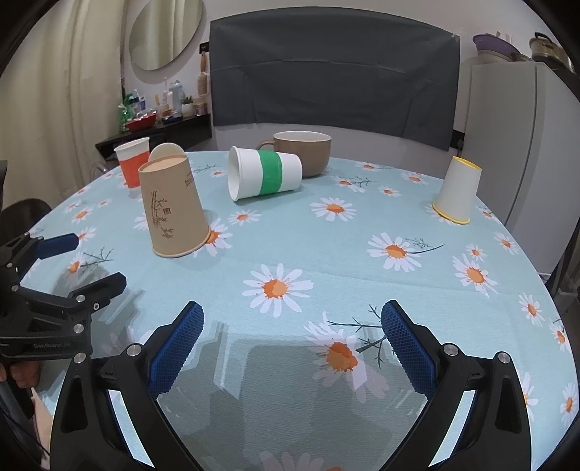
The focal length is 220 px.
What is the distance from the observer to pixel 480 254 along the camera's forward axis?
0.213 meters

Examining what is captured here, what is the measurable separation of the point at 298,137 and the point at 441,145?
821 mm

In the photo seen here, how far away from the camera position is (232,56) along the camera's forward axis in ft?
2.483

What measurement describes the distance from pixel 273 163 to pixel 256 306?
7.23 inches

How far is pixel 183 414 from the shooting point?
9.1 centimetres

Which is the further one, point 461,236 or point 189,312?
point 461,236

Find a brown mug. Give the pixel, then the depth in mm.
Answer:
(305, 152), 323 mm

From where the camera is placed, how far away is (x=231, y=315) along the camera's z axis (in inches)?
6.09

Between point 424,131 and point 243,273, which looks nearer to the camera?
point 243,273

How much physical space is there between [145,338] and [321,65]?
1.032 meters

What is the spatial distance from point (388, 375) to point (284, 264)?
12.8cm

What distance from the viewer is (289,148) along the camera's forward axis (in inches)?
12.73

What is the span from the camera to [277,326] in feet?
0.488

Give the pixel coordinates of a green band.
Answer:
[265,178]

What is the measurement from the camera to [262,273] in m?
0.191

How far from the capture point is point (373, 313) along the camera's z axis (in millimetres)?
156

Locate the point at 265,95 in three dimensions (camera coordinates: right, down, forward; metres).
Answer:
(-0.108, -0.659, 0.857)

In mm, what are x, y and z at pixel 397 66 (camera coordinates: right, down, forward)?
(453, -732, 635)

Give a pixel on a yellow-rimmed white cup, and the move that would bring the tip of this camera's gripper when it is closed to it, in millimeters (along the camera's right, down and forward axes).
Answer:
[457, 192], offset (250, -109, 129)

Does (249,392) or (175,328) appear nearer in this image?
(175,328)
